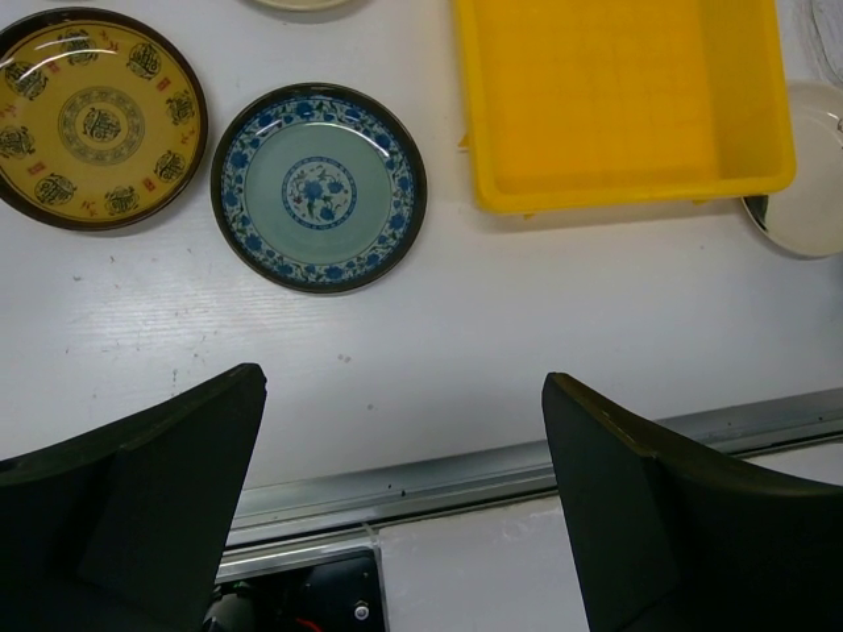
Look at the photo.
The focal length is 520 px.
- teleop check: sideways distance from claw to the blue-patterned plate @ (320,181)? Answer in a sentence.
- That's 7.0 cm left.
- Compared with the jaws, is the brown-gold plate @ (103,111) on the left or the right? Tell me briefly.
- Left, I think.
- If the end effector travels 10 cm straight along where it's pointed, does it stop short of the brown-gold plate @ (103,111)?
- Yes.
